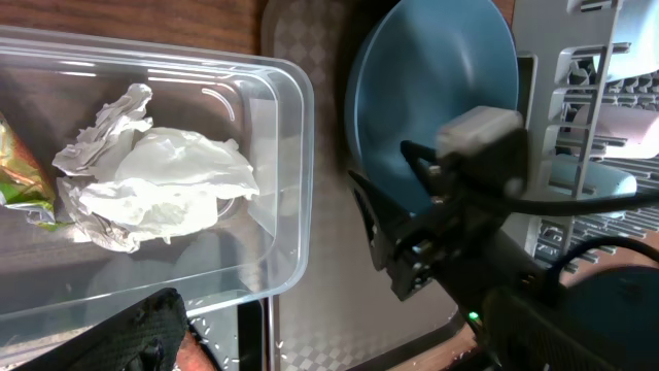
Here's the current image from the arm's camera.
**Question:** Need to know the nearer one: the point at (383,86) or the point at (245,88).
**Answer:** the point at (245,88)

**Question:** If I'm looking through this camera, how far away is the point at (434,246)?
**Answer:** 0.209 m

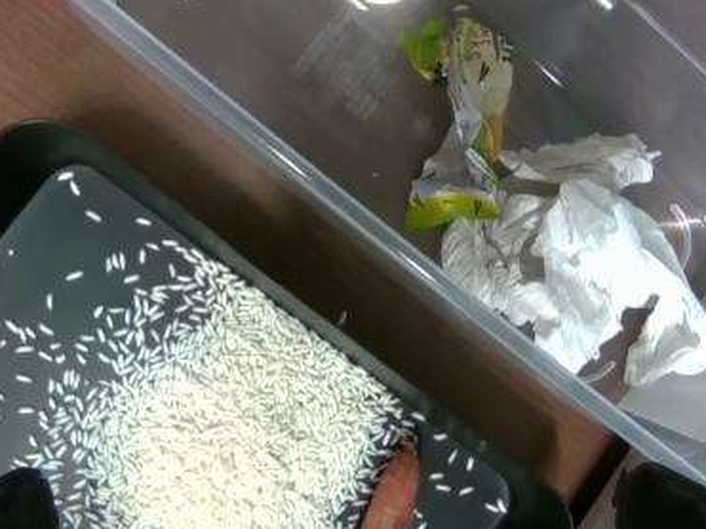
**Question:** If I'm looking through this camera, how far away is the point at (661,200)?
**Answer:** 0.294 m

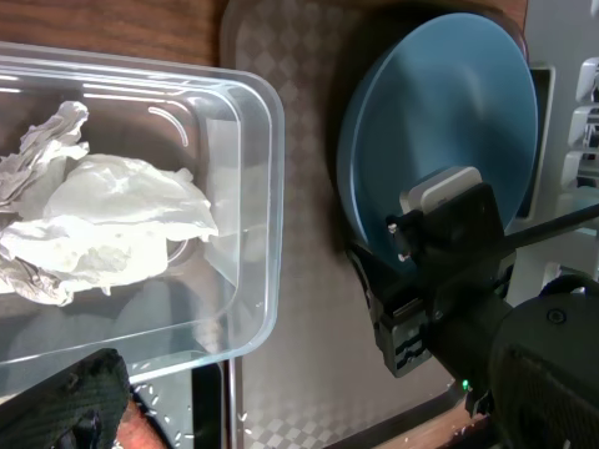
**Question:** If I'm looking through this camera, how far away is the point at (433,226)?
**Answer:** 0.212 m

